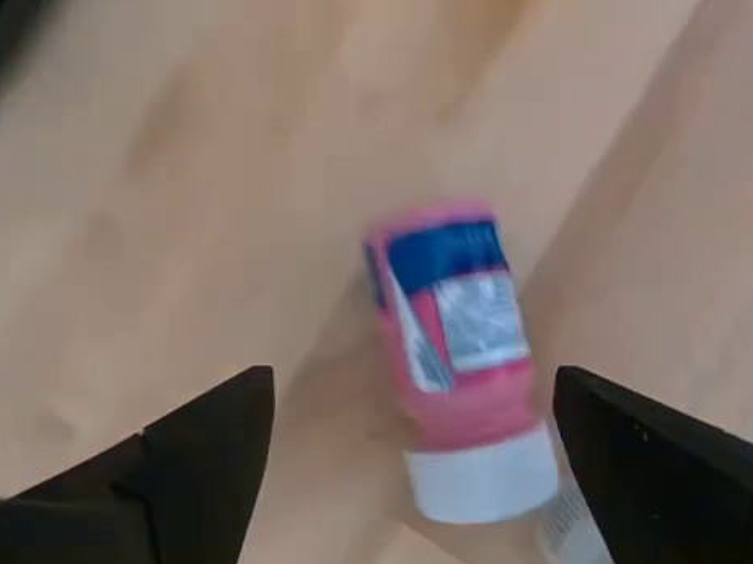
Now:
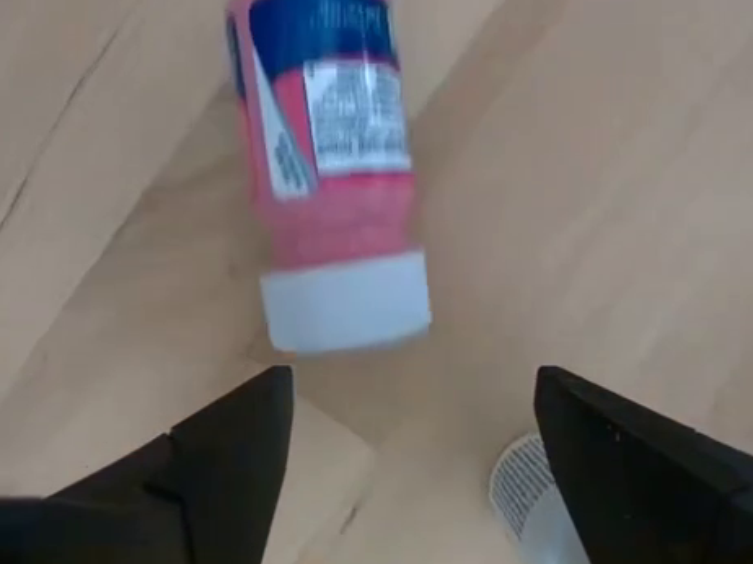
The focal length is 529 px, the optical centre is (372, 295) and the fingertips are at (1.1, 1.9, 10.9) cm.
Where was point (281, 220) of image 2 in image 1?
[425, 410]
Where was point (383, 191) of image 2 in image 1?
[508, 378]
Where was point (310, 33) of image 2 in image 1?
[437, 258]
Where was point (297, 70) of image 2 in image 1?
[429, 288]
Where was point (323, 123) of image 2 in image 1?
[454, 330]
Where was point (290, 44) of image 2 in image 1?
[421, 268]
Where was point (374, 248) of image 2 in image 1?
[503, 427]
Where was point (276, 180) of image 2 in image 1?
[418, 377]
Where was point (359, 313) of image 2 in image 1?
[495, 489]
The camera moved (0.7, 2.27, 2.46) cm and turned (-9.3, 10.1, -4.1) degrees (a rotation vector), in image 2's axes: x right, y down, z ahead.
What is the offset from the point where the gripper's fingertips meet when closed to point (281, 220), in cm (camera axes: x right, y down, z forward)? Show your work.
Match in image 1: (425, 410)
Lens distortion: small
Corrected for the turn = (425, 410) rotated by (9.3, -10.1, 4.1) degrees = (326, 322)
Shift in y = 322 − 220 = 102 px
Pixels from centre = 322 − 295 = 27 px
Depth = (focal length × move down − pixels from centre × move ahead) / shift = (529 × 2.27 − 27 × 2.46) / 102 = (1200.83 − 66.42) / 102 = 1134.41 / 102 = 11.1 cm
Right of the camera = (x − centre x) × depth / focal length = (281 − 372) × 11.1 / 529 = -1.9 cm
Down from the camera = (y − centre y) × depth / focal length = (220 − 295) × 11.1 / 529 = -1.6 cm
From the fingertips = (right, down, depth) − fingertips = (-1.9, -1.6, 11.1) − (1.1, 1.9, 10.9) = (-3.0, -3.5, 0.2) cm
Between the fingers? no
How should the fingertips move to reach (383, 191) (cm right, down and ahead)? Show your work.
Match in image 1: (508, 378)
Lens distortion: small
Corrected for the turn = (508, 378) rotated by (9.3, -10.1, 4.1) degrees = (408, 296)
Shift in y = 296 − 191 = 105 px
Pixels from centre = 296 − 295 = 1 px
Depth = (focal length × move down − pixels from centre × move ahead) / shift = (529 × 2.27 − 1 × 2.46) / 105 = (1200.83 − 2.46) / 105 = 1198.37 / 105 = 11.4 cm
Right of the camera = (x − centre x) × depth / focal length = (383 − 372) × 11.4 / 529 = 0.2 cm
Down from the camera = (y − centre y) × depth / focal length = (191 − 295) × 11.4 / 529 = -2.2 cm
From the fingertips = (right, down, depth) − fingertips = (0.2, -2.2, 11.4) − (1.1, 1.9, 10.9) = (-0.9, -4.1, 0.5) cm
Between the fingers? no
